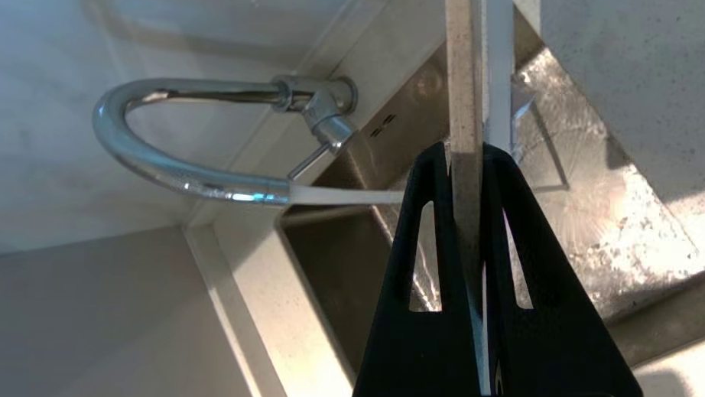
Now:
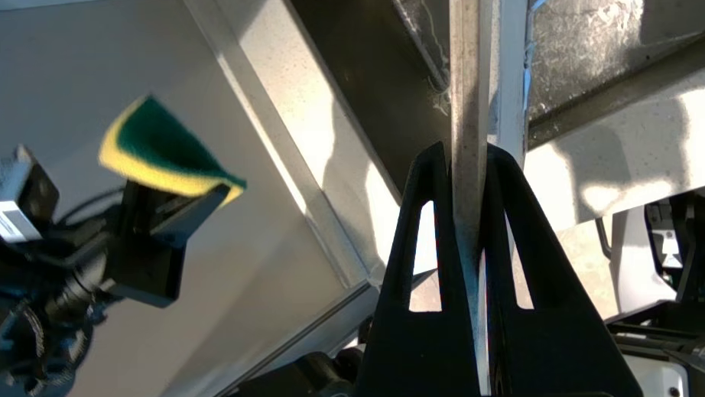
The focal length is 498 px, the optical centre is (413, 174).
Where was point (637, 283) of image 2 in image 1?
out of view
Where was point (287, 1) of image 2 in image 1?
[285, 240]
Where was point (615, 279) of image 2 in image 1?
out of view
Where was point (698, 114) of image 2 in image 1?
[700, 390]
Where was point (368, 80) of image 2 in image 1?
[359, 314]
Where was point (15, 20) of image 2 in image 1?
[16, 265]
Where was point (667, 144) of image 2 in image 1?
out of view
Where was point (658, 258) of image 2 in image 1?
out of view
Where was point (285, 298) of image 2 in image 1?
out of view
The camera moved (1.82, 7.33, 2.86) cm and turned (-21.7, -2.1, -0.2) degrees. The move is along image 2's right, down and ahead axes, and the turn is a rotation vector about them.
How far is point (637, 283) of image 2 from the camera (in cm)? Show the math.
Match in image 1: out of view, so can't triangulate
Depth ≈ 128.3 cm
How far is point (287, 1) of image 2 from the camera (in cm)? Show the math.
Match in image 1: (285, 240)
Lens distortion: small
With the camera's turn undone = (285, 240) rotated by (21.7, 2.1, 0.2) degrees = (302, 48)
Parallax in y = 48 - 1 = 47 px
Pixels from centre = 48 - 174 = -126 px
Depth = (focal length · move down - pixels from centre · move ahead) / parallax = (498 · 7.33 - (-126) · 2.86) / 47 = (3650.34 - (-360.36)) / 47 = 4010.7 / 47 = 85.3 cm
